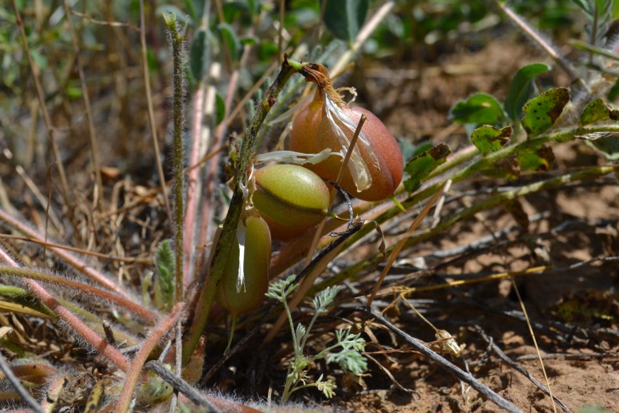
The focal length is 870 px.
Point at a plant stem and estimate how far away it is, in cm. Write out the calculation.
Location: (234, 207)
Edge pixels: (185, 361), (287, 59)
Size in the image = √((287 − 185)² + (361 − 59)²) = 319 px
True size ≈ 6.4 cm
Depth = focal length × true size / size in the image = 870 × 6.4 / 319 = 17.5 cm
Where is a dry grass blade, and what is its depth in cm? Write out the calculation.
Location: (404, 243)
Edge pixels: (367, 304), (444, 184)
Size in the image = √((444 − 367)² + (304 − 184)²) = 143 px
True size ≈ 3.1 cm
Depth = focal length × true size / size in the image = 870 × 3.1 / 143 = 18.9 cm
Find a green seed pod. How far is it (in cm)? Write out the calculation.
Location: (251, 270)
Edge pixels: (234, 316), (262, 219)
Size in the image = √((262 − 234)² + (316 − 219)²) = 101 px
True size ≈ 2.1 cm
Depth = focal length × true size / size in the image = 870 × 2.1 / 101 = 18.1 cm
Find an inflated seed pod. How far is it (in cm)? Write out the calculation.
Location: (338, 135)
Edge pixels: (303, 72), (391, 194)
Size in the image = √((391 − 303)² + (194 − 72)²) = 150 px
True size ≈ 3.2 cm
Depth = focal length × true size / size in the image = 870 × 3.2 / 150 = 18.6 cm
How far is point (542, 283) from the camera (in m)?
0.229
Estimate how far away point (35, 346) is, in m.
0.209
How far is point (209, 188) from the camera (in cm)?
23.6
